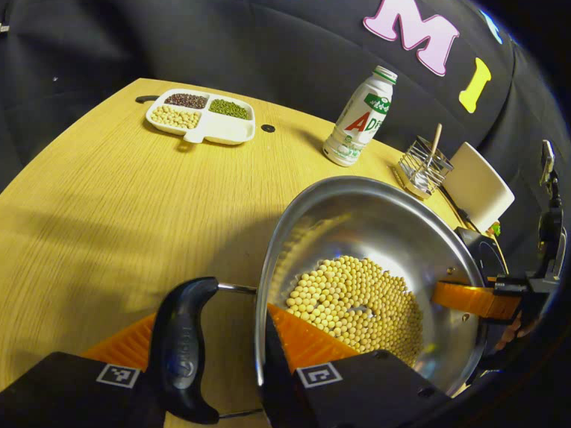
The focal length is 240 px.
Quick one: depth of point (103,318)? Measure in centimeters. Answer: I'd say 11.0 cm.
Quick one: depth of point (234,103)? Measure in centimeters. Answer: I'd say 38.0 cm.
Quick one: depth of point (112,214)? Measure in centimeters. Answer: I'd say 16.4 cm.
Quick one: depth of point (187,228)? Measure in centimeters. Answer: I'd say 19.3 cm.
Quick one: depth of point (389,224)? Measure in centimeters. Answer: I'd say 24.8 cm.
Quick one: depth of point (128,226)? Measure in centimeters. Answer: I'd say 16.5 cm.
